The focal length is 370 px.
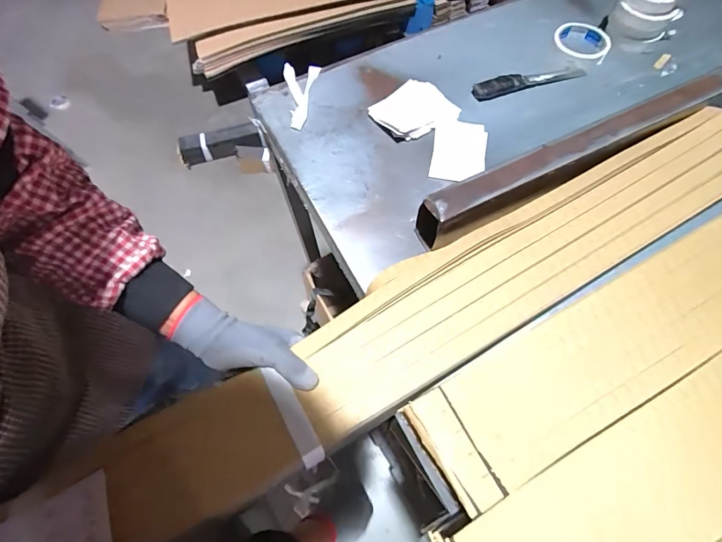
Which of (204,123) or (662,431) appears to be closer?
(662,431)

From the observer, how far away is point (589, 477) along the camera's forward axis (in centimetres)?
32.1

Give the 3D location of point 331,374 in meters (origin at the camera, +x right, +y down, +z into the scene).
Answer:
(-0.029, 0.102, 0.372)

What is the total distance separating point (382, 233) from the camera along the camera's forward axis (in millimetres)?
507

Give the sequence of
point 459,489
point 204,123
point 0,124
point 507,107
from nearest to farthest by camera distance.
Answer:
1. point 0,124
2. point 459,489
3. point 507,107
4. point 204,123

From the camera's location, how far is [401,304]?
399 mm

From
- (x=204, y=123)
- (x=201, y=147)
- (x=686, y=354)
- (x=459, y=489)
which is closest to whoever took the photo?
(x=459, y=489)

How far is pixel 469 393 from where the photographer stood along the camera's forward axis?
35.1 centimetres

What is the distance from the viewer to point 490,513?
31.1 cm

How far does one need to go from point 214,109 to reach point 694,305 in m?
1.93

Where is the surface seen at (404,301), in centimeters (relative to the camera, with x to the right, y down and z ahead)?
(4.7, 3.2, 40.0)

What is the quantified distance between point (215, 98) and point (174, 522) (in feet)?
6.33

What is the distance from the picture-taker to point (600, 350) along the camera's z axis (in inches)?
14.37

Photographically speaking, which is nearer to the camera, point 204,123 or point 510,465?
point 510,465

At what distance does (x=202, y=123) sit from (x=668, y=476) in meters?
1.96

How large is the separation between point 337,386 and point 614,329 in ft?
0.92

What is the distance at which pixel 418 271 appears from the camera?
0.42 m

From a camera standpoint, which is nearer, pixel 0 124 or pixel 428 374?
pixel 0 124

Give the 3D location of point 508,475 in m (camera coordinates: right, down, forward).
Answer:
(0.127, 0.174, 0.322)

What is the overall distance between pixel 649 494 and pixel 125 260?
0.50m

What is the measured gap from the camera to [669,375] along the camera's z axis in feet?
1.14

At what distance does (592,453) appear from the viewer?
1.075 feet

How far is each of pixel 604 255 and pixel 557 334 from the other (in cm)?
12.2
